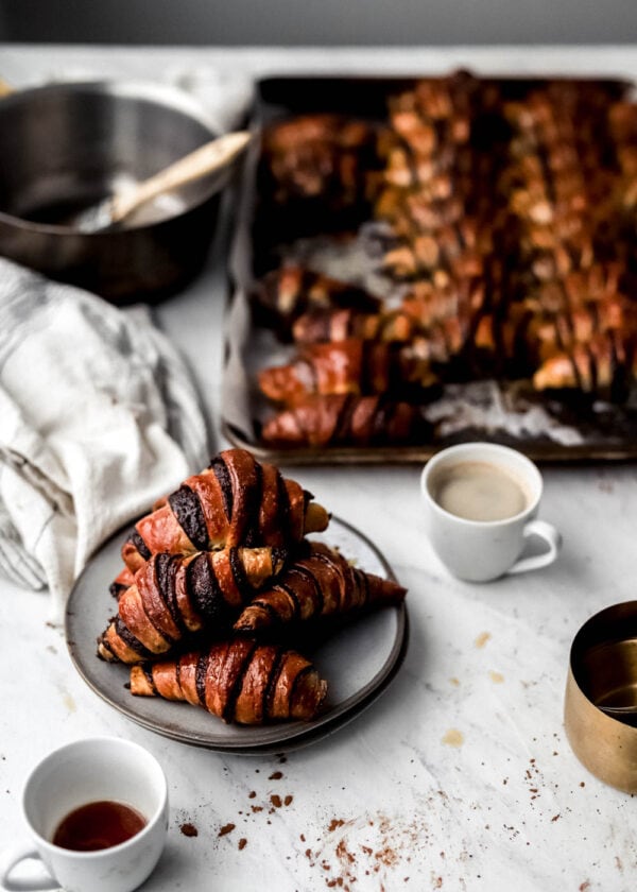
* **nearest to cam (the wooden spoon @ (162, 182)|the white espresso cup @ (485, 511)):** white espresso cup
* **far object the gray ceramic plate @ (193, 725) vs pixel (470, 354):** pixel (470, 354)
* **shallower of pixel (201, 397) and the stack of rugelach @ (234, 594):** stack of rugelach @ (234, 594)
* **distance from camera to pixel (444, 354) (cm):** 126.1
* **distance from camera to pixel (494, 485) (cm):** 110.5
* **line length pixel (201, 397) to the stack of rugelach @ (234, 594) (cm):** 32.2
